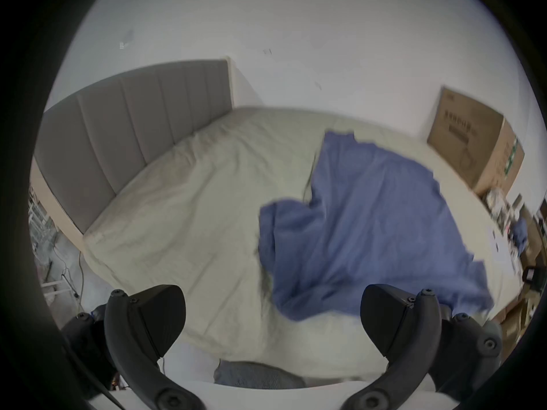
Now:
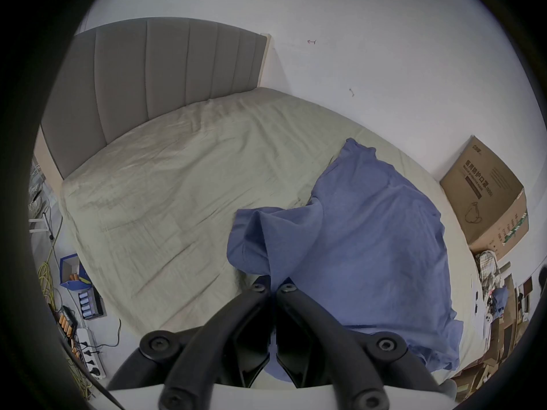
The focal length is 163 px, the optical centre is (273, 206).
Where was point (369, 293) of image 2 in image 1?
[378, 254]
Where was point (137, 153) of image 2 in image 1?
[147, 195]
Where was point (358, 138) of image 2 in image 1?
[336, 128]
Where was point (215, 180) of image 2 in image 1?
[222, 199]
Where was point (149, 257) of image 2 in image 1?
[185, 272]
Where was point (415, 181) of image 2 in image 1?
[400, 149]
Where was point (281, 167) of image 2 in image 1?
[274, 173]
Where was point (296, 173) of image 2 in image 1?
[288, 175]
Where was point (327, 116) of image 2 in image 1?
[303, 116]
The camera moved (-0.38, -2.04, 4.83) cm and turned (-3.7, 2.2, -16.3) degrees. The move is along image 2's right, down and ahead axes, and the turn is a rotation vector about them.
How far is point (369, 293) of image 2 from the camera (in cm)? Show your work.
Same point in image 1: (378, 254)
Lens distortion: too large to triangulate
Depth ≈ 19.8 cm
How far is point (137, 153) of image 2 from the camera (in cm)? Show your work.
Same point in image 1: (147, 195)
Lens distortion: too large to triangulate
Depth ≈ 26.9 cm
